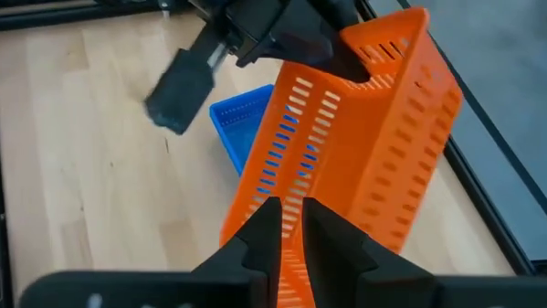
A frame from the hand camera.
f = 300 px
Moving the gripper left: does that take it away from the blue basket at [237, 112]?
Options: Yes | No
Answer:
No
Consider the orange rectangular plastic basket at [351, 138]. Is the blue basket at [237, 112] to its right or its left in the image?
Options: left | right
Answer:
left
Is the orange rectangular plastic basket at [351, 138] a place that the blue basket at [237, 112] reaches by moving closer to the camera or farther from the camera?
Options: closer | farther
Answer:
closer
